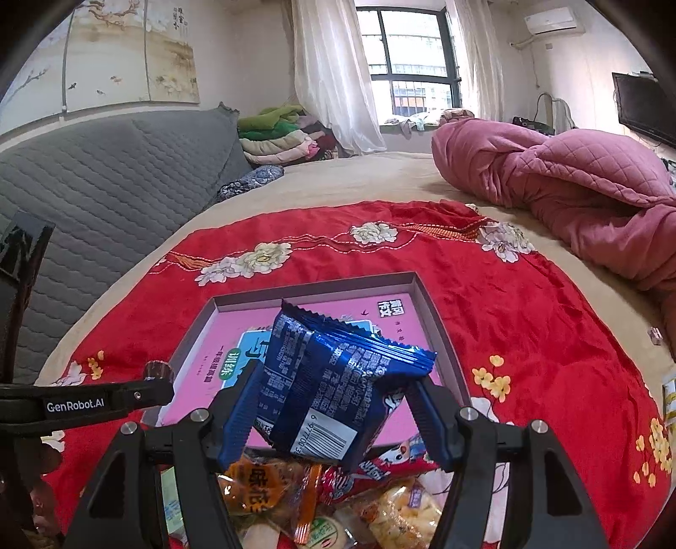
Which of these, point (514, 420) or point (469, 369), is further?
point (469, 369)

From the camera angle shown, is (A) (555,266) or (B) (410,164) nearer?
(A) (555,266)

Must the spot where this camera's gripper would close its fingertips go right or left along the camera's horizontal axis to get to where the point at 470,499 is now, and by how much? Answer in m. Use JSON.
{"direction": "right", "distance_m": 0.031}

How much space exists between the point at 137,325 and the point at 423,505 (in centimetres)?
46.7

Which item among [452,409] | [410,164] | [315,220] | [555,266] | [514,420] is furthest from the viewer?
[410,164]

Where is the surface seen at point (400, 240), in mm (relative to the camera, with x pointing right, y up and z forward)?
(121, 102, 466)

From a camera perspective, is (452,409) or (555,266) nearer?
(452,409)

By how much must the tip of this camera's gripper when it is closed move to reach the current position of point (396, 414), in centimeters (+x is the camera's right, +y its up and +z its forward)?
(5.2, -6.5, 7.1)

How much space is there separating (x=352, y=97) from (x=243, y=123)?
121.4 centimetres

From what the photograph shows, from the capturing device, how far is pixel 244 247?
0.549 metres

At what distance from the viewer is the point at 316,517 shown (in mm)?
128

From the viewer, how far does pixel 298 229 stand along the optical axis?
57.2 centimetres

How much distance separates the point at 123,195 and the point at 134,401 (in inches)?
33.82

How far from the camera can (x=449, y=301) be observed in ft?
1.006

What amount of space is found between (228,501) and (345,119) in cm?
276.2

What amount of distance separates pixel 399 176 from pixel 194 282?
0.852 m

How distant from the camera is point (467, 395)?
0.562 ft

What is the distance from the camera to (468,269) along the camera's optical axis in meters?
0.358

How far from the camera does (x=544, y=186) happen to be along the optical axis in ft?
1.451

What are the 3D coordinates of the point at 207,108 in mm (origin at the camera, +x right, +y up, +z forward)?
(-913, 1339, 1331)

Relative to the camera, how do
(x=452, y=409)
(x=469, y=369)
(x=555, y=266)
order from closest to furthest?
(x=452, y=409) → (x=469, y=369) → (x=555, y=266)

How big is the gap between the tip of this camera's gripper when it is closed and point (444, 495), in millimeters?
133

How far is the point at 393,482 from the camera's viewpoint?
0.135 m

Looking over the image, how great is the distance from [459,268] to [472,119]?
60.1cm

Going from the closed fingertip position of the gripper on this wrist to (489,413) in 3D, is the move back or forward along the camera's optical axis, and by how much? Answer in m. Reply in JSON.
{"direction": "forward", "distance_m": 0.051}

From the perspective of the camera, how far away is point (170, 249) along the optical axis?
0.668 meters

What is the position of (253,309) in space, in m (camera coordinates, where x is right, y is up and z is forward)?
(-0.119, -0.020, 0.364)
